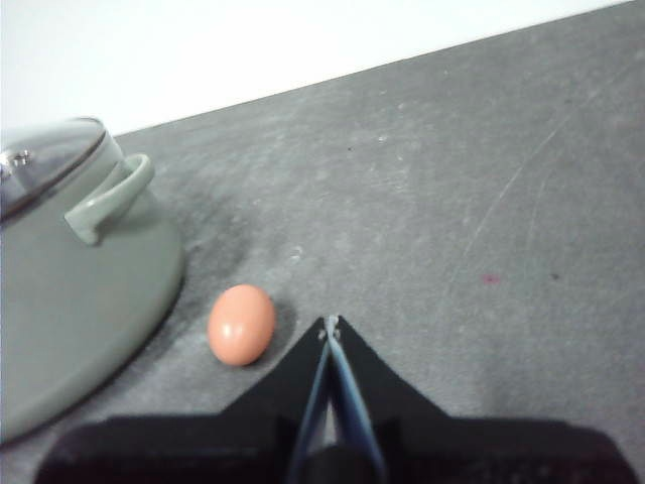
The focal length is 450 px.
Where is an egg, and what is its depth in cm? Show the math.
Location: (240, 324)
Edge pixels: (233, 365), (249, 284)
Apparent span = √((249 - 233)² + (365 - 284)²) = 83 px
Real span ≈ 5.5 cm
Depth = focal length · real span / apparent span = 450 · 5.5 / 83 = 29.8 cm
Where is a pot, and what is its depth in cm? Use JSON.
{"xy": [71, 303], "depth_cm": 27.9}
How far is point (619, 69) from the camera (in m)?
0.47
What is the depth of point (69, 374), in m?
0.28
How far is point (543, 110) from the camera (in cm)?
44.7
